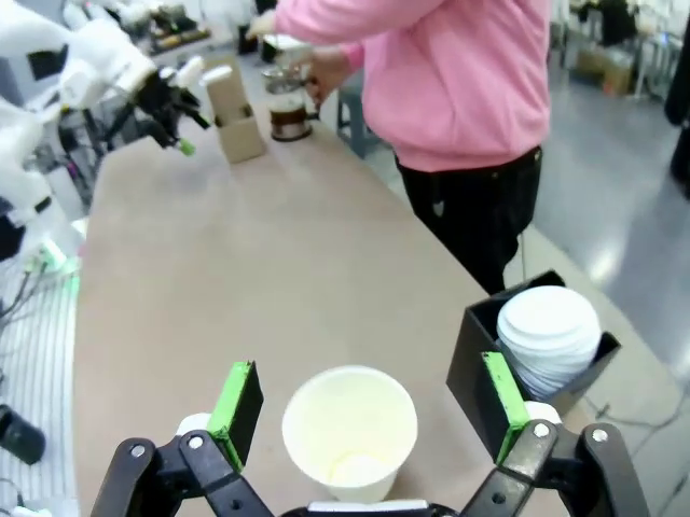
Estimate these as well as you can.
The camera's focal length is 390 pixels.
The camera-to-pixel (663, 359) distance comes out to 129.1 cm.
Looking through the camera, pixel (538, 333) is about 29.8 cm away.
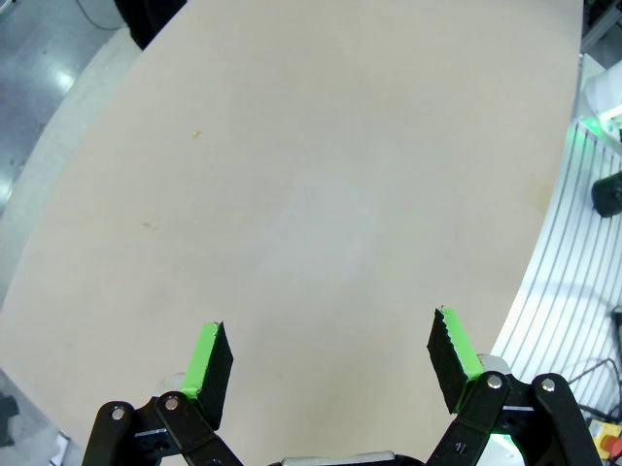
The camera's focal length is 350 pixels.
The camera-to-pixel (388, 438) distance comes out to 36.0 cm.
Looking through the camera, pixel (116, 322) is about 37.9 cm away.
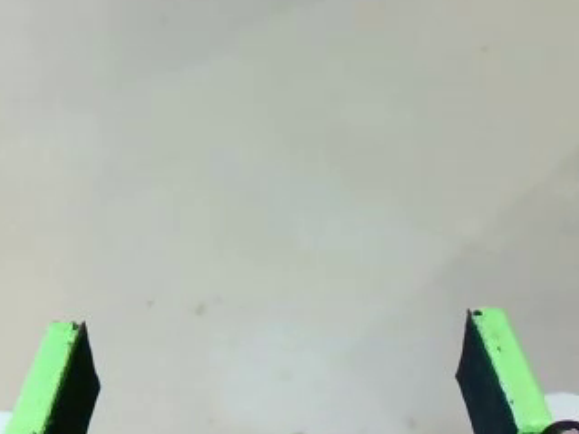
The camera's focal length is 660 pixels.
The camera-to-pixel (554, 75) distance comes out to 34.5 cm.
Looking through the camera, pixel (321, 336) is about 30.6 cm away.
